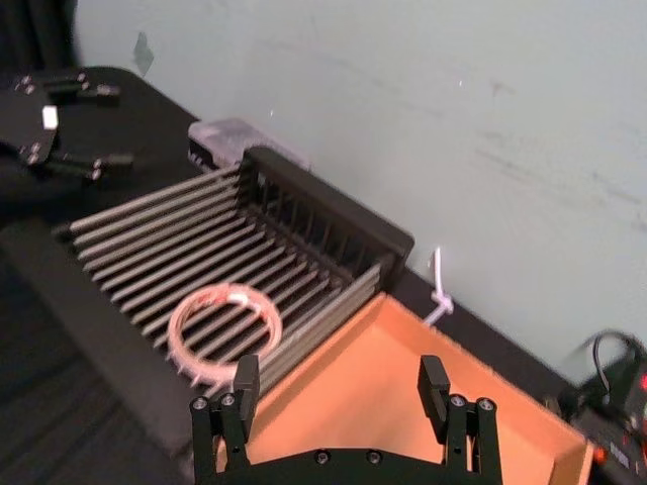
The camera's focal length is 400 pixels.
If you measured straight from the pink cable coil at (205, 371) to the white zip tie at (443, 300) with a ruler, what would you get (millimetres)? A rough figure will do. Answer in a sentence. That's roughly 255 mm.
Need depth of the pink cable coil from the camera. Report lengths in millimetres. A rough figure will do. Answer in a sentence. The pink cable coil sits about 296 mm away.
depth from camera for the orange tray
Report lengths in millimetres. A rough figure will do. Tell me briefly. Around 338 mm.
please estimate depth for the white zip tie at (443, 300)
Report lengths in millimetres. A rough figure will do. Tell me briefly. Maybe 427 mm.
